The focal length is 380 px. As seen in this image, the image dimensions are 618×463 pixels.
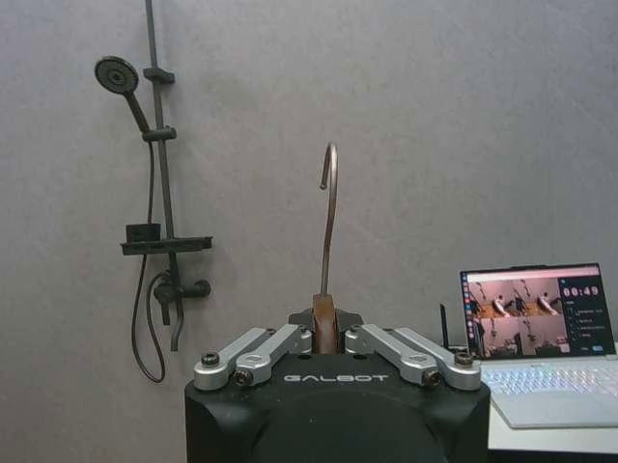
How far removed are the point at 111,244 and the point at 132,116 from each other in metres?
0.467

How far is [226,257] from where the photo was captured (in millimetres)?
1303

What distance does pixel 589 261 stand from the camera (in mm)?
1108

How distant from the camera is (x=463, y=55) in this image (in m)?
1.119

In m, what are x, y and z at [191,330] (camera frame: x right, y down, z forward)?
(-0.405, 0.344, 1.349)

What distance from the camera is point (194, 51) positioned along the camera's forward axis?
1.261 m

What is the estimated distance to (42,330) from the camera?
145.7 centimetres

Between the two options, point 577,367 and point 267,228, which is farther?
point 267,228

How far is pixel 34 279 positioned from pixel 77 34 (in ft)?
3.025

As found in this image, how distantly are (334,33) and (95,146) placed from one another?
0.920m

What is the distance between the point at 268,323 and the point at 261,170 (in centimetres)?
52.2

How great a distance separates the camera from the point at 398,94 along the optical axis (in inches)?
45.68

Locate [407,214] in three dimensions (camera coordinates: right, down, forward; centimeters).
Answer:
(31.9, -6.1, 118.8)

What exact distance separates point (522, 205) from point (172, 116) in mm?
1164

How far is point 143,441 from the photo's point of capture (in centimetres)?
142.2

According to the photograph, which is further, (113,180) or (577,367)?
(113,180)

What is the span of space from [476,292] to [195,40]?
3.850 feet

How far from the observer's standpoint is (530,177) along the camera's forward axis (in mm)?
1116

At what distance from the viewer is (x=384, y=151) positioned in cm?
118.3

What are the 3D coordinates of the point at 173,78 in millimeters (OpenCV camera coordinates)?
(-445, -526, 1271)
